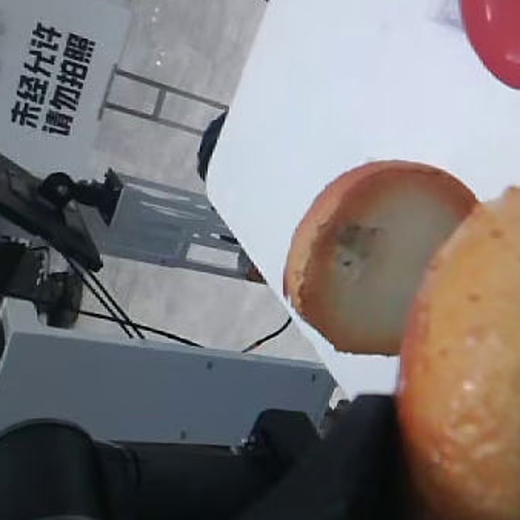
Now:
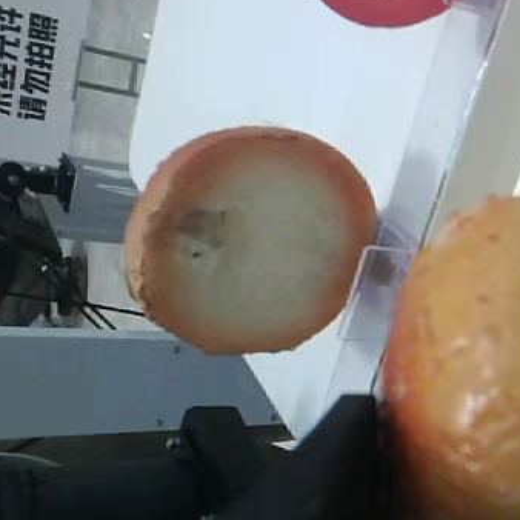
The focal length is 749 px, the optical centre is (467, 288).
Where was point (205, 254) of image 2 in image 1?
[353, 263]
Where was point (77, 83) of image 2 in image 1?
[105, 104]
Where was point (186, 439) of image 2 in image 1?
[263, 438]
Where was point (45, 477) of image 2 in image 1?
[144, 457]
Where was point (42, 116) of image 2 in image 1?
[66, 131]
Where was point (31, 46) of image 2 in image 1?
[65, 65]
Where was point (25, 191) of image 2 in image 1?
[70, 202]
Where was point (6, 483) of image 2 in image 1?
[110, 459]
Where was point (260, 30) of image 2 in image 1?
[367, 77]
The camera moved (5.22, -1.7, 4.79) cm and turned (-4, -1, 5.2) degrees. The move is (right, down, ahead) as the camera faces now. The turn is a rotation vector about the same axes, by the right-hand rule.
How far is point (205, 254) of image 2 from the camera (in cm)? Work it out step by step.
In image 1: (353, 263)
Lens distortion: small
Without the rotation = (353, 263) rotated by (4, 1, -5.2) degrees = (362, 221)
Parallax in x = 362 − 205 = 157 px
Pixels from centre = 362 − 467 = -105 px
Depth = (focal length × move right − pixels from centre × move ahead) / parallax = (749 × 5.22 − (-105) × 4.79) / 157 = (3909.78 − (-502.95)) / 157 = 4412.73 / 157 = 28.1 cm
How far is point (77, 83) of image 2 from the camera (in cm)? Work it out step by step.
In image 1: (105, 104)
Lens distortion: small
Without the rotation = (105, 104) rotated by (4, 1, -5.2) degrees = (97, 83)
Parallax in x = 97 − 77 = 20 px
Pixels from centre = 97 − 467 = -370 px
Depth = (focal length × move right − pixels from centre × move ahead) / parallax = (749 × 5.22 − (-370) × 4.79) / 20 = (3909.78 − (-1772.3)) / 20 = 5682.08 / 20 = 284.1 cm
